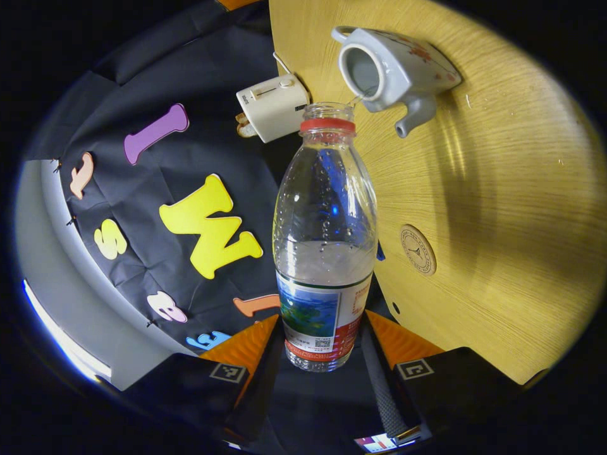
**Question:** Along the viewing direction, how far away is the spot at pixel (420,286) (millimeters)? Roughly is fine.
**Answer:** 384mm

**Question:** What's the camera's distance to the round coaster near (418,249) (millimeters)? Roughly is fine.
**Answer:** 326mm

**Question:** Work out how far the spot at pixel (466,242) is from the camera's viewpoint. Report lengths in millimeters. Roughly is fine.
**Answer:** 184mm

